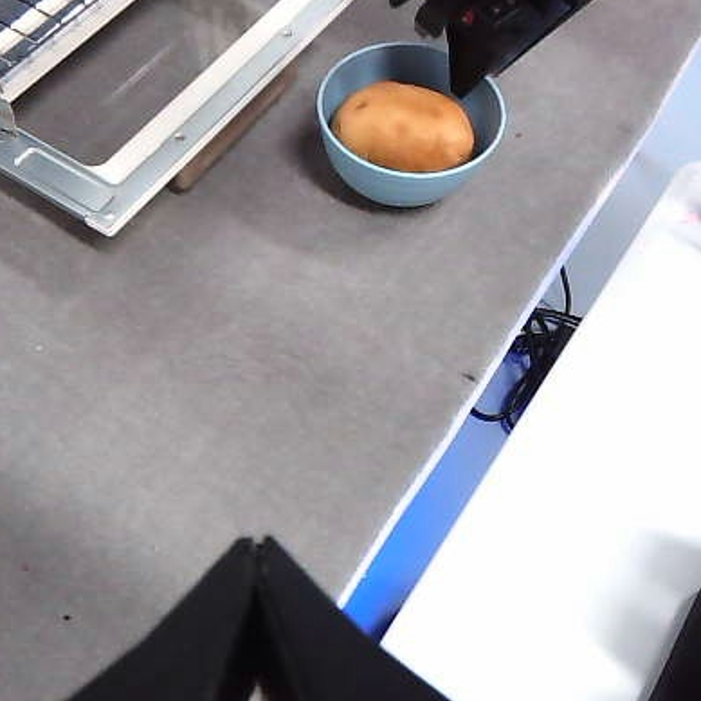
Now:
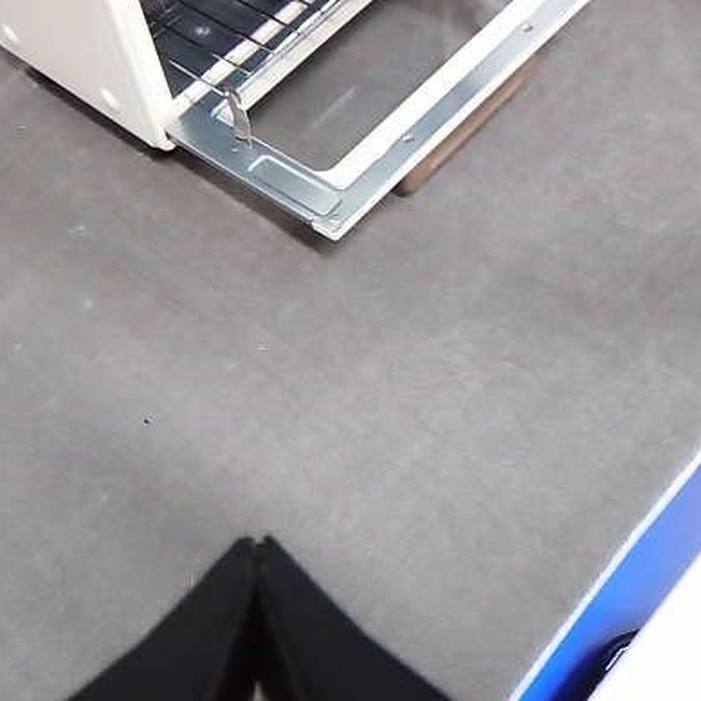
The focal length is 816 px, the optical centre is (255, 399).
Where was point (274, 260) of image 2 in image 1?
[49, 257]
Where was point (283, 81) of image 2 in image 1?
[50, 74]
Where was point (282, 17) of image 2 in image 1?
[45, 8]
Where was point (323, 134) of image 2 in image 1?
[94, 129]
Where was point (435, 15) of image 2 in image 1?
[203, 16]
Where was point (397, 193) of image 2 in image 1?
[171, 190]
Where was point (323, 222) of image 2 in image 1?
[97, 218]
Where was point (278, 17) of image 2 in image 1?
[41, 8]
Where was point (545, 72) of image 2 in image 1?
[306, 78]
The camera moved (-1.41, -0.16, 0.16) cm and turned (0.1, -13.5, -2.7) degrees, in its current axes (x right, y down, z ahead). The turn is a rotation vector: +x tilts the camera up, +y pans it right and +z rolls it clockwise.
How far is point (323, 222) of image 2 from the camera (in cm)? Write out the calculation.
Match in image 1: (97, 218)
Lens distortion: small
With the camera's turn undone = (97, 218) rotated by (-0.1, 13.5, 2.7) degrees = (300, 220)
Disparity in x = 300 - 323 = -23 px
Pixels from centre = 300 - 255 = 45 px
Depth = (focal length * move right - pixels from centre * move ahead) / disparity = (816 * (-1.41) - 45 * 0.16) / (-23) = (-1150.56 - 7.2) / (-23) = -1157.76 / (-23) = 50.3 cm
